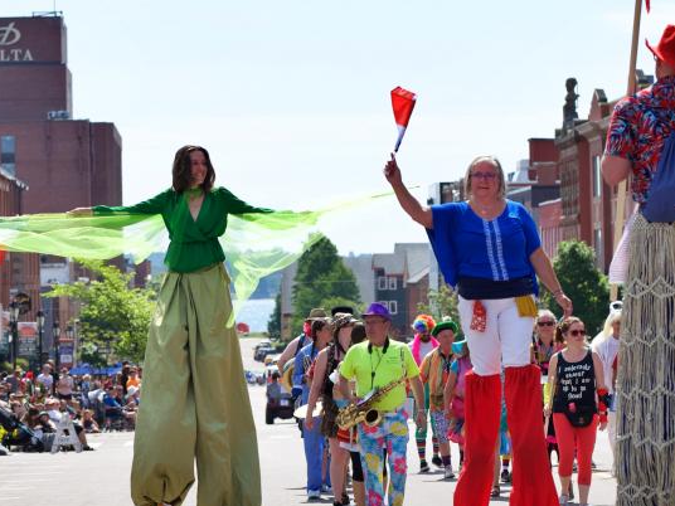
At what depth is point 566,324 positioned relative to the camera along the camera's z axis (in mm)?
18586

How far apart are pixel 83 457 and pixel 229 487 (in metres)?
29.2

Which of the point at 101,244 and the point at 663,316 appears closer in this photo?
the point at 663,316

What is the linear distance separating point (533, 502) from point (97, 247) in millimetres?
2963

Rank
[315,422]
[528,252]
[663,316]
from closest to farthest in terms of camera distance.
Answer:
[663,316] < [528,252] < [315,422]

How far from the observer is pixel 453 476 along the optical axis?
23604 millimetres

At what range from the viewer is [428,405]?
80.4 feet

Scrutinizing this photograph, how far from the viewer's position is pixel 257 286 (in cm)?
1202

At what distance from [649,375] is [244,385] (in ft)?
9.65

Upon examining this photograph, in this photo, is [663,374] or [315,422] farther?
[315,422]

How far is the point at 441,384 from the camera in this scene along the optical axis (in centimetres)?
2304

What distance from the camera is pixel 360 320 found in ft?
59.0

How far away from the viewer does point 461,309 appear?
10.1m

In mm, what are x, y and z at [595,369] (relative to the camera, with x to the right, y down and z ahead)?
(2218, 1002, 18723)

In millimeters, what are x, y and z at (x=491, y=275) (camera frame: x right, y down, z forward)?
(721, 102, 10118)

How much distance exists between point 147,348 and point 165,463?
1.97 feet

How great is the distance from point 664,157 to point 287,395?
2233 inches

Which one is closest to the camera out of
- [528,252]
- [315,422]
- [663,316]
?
[663,316]

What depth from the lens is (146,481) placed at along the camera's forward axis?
11.1 metres

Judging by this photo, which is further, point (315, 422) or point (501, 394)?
point (315, 422)

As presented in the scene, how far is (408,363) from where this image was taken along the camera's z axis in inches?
642

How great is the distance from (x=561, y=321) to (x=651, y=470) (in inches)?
415

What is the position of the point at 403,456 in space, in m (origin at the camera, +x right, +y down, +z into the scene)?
(0.48, 1.50, 15.94)
